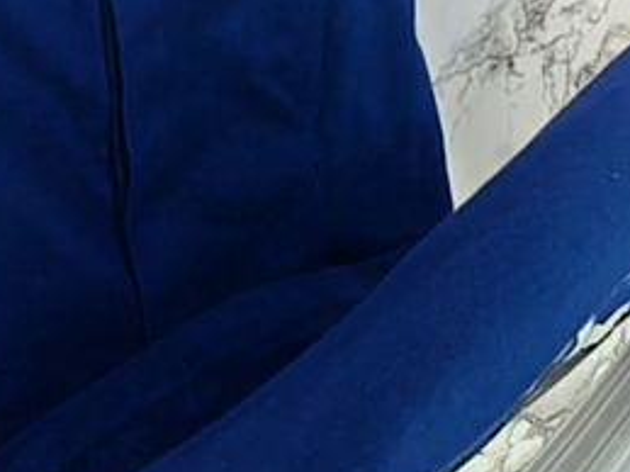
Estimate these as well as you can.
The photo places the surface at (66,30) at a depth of two hundred twenty-six millimetres.
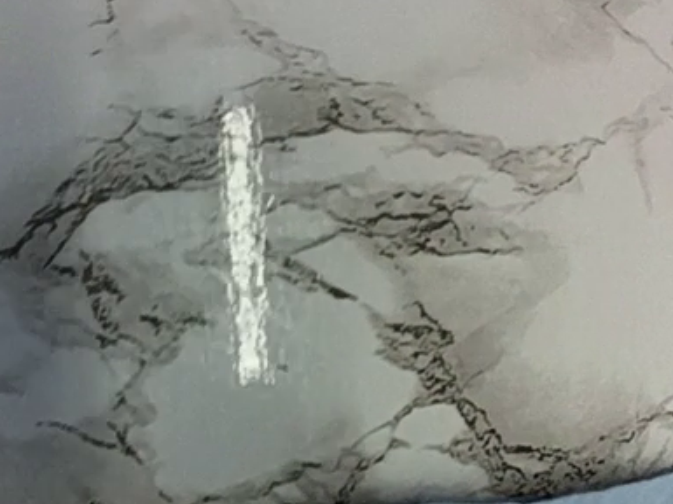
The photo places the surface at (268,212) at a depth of one hundred sixteen millimetres.
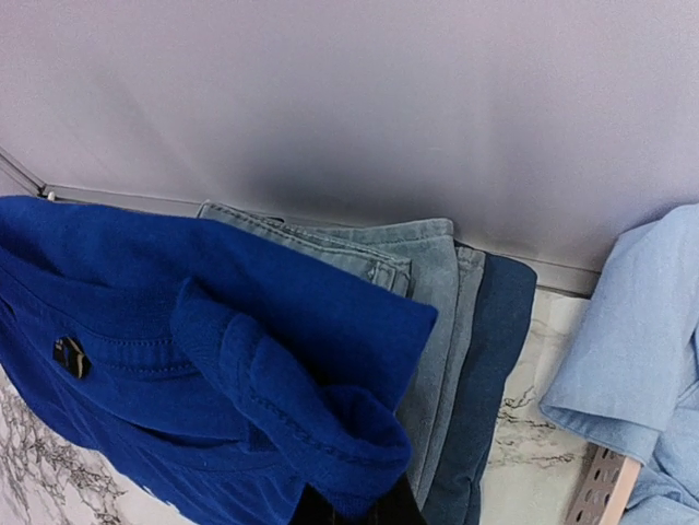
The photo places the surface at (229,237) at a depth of one hundred thirty-two millimetres.
